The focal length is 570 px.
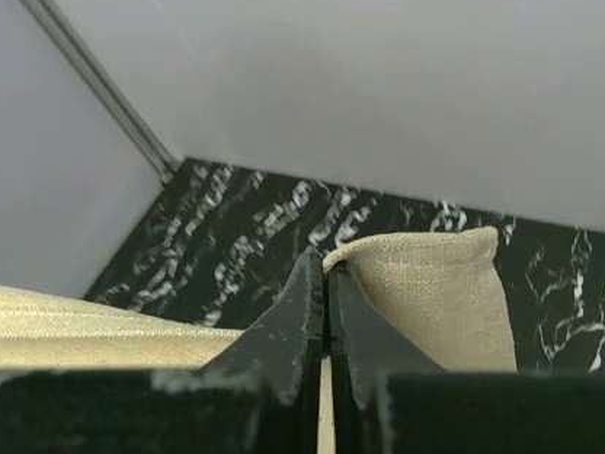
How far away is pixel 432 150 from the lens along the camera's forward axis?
701 mm

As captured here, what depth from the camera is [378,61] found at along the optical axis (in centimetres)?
61.5

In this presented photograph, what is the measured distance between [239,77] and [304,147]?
14.2 centimetres

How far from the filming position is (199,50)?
74.7cm

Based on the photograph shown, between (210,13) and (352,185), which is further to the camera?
(352,185)

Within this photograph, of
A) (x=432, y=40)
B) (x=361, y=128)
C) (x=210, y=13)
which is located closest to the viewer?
(x=432, y=40)

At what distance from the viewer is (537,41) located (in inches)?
19.68

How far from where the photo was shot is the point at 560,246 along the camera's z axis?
681 millimetres

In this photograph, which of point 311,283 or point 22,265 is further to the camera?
point 22,265

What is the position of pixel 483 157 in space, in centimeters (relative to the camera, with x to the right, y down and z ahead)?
(21.7, -8.3, 66.7)

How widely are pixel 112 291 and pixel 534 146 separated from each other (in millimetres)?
647

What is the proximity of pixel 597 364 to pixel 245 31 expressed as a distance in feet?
1.781

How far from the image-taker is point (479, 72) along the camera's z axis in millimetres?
562

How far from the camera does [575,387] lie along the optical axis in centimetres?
3.3

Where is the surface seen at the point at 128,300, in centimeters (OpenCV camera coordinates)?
(-26.1, 10.9, 87.9)

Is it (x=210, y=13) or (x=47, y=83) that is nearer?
(x=210, y=13)

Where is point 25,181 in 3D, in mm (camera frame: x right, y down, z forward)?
(-411, -69, 863)

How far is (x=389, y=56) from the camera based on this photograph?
1.972 ft

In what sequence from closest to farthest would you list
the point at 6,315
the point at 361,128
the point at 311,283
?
1. the point at 311,283
2. the point at 6,315
3. the point at 361,128

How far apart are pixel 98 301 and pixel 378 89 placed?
21.48 inches

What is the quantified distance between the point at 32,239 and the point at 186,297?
0.877ft

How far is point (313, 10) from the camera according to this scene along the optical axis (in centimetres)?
59.5
